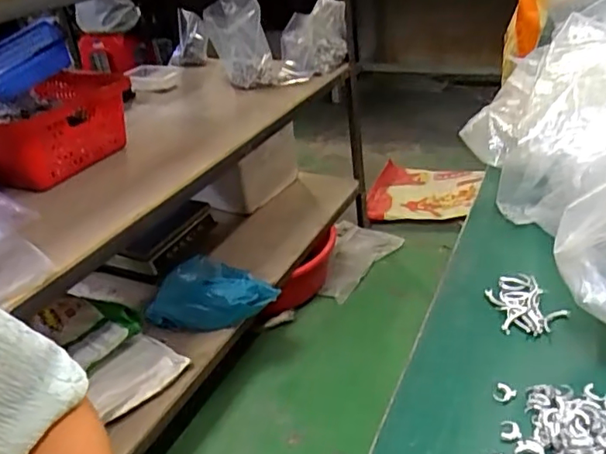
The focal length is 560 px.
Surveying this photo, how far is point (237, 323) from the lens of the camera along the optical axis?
122.7cm

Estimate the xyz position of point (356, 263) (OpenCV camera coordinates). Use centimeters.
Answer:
(17.0, 11.6, 177.3)

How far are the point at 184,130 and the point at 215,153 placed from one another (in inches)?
6.81

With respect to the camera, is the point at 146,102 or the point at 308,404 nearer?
the point at 308,404

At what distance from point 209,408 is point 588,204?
3.698 ft

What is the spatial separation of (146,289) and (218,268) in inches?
9.52

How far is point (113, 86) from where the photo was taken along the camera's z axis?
49.55 inches

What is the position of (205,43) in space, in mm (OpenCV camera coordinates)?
(-317, -597, 1824)

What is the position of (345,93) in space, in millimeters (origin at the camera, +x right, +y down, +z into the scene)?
(179, -567, 2377)

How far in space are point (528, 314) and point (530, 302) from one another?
1.5cm

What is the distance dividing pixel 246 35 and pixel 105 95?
495 millimetres

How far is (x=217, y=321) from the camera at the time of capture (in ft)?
4.047

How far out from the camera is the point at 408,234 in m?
1.819

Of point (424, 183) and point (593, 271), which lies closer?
point (593, 271)

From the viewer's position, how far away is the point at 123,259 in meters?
1.417

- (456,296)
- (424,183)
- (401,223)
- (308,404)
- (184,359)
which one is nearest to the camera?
(456,296)

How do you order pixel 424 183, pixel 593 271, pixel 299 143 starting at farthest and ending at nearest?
pixel 299 143 > pixel 424 183 > pixel 593 271

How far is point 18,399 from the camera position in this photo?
0.986ft

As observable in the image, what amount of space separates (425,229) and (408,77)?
3.986ft

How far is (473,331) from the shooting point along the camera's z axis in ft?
1.397

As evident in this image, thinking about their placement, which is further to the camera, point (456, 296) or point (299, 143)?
point (299, 143)

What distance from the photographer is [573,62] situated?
0.559 metres

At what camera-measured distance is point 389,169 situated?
2145 millimetres
